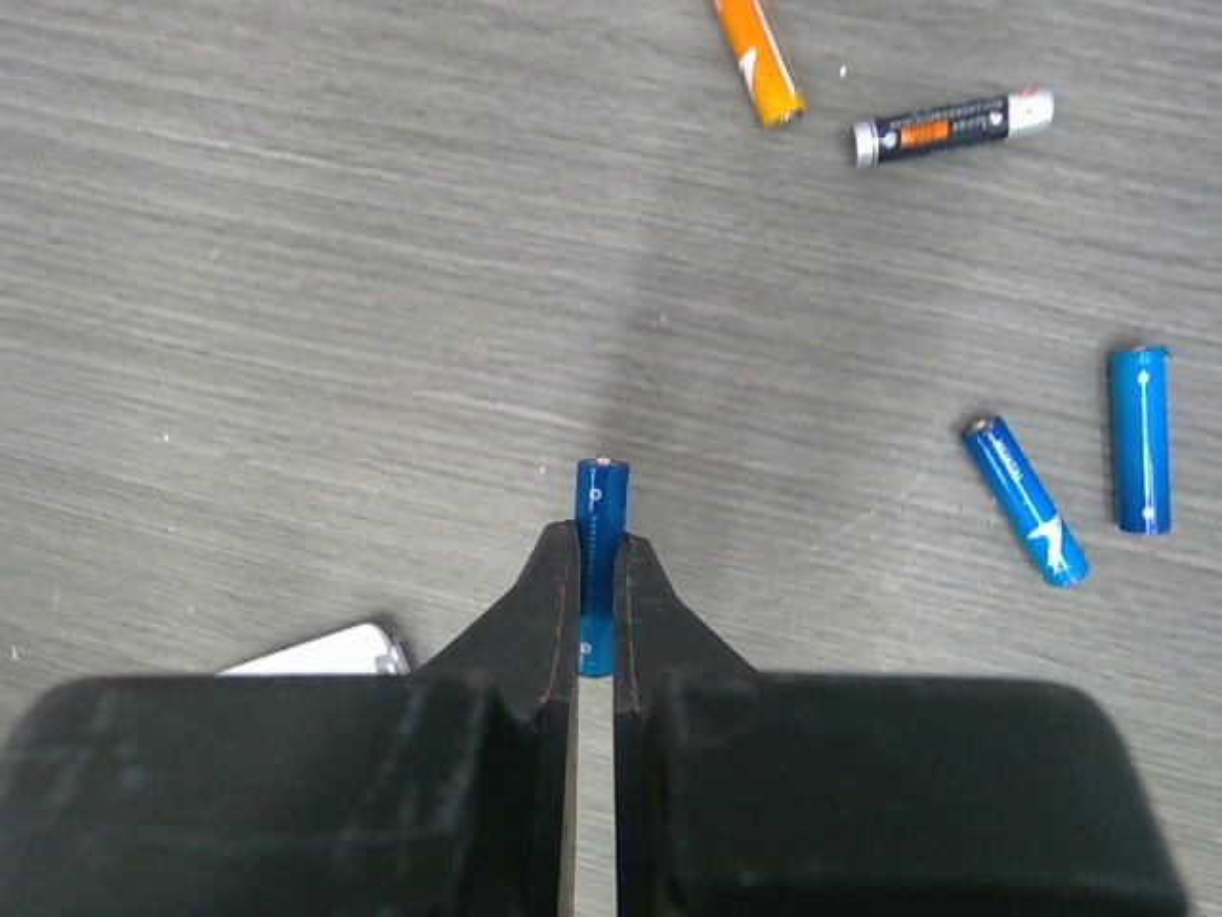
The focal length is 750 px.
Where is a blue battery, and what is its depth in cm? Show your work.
Position in the image: (600, 512)
Edge pixels: (591, 677), (604, 458)
Apparent size = √((604 − 591)² + (677 − 458)²) = 219 px
True size ≈ 4.1 cm
Distance = focal length × true size ÷ apparent size = 750 × 4.1 ÷ 219 = 14.0 cm
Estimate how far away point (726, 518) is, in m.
0.189
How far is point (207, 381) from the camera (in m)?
0.201
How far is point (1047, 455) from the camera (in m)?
0.177
